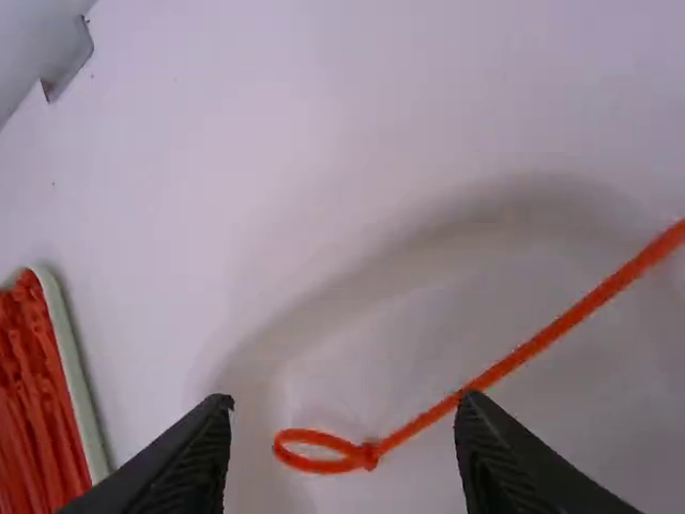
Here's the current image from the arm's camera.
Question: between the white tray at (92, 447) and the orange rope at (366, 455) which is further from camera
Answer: The white tray

